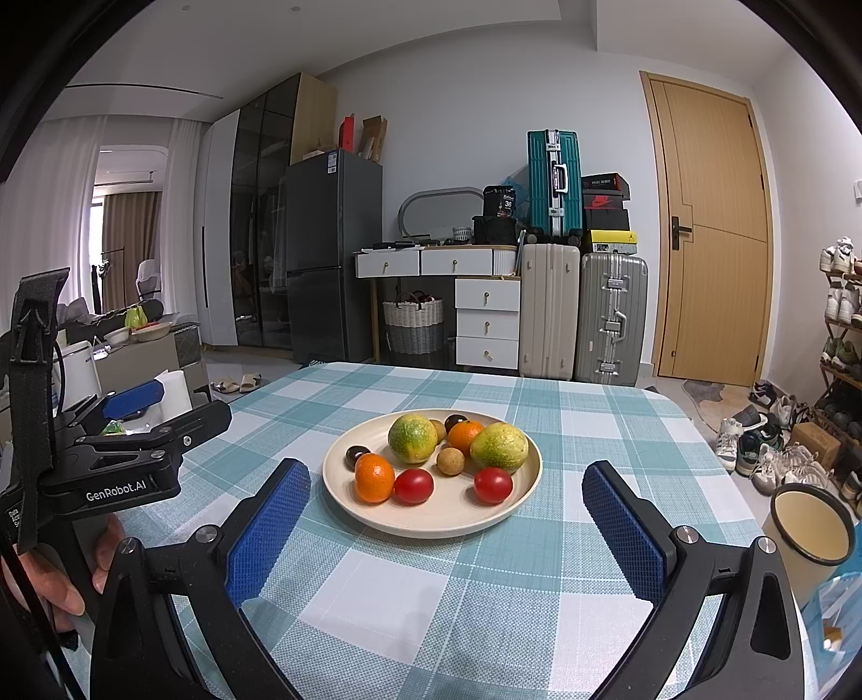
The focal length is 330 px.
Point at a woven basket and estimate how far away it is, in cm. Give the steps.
Position in the image: (414, 327)
Opposite edges: (385, 325), (442, 324)
Span in pixels = sqrt((442 - 385)^2 + (325 - 324)^2) = 57 px
True span ≈ 35.7 cm
Depth = focal length * true span / span in pixels = 330 * 35.7 / 57 = 206.7 cm
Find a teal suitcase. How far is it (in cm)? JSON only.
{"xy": [555, 163], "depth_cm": 160.1}
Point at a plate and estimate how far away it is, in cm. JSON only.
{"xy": [453, 511], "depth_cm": 27.5}
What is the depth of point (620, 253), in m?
1.610
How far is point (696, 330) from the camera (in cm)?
201.0
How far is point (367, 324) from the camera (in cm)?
230.5
